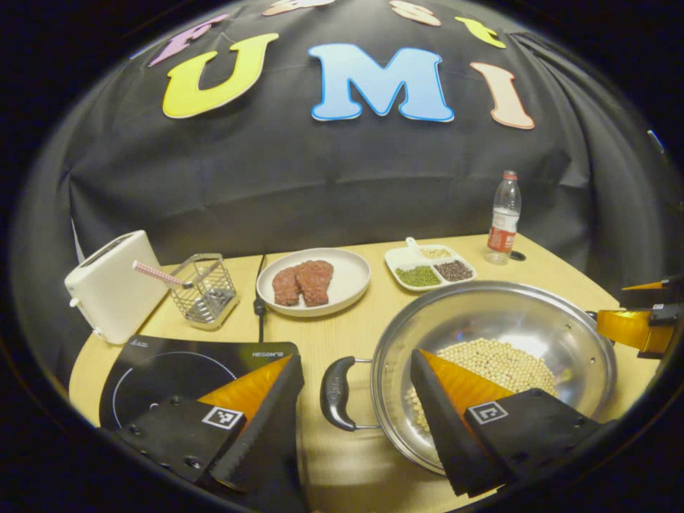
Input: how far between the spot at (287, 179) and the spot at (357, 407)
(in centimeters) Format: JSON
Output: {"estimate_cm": 50.0}
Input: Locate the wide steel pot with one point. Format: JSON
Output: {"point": [534, 313]}
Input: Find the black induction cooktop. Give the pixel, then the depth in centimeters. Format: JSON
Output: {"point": [178, 367], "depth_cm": 18.2}
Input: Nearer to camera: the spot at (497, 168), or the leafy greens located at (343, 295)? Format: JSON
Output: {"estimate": null}
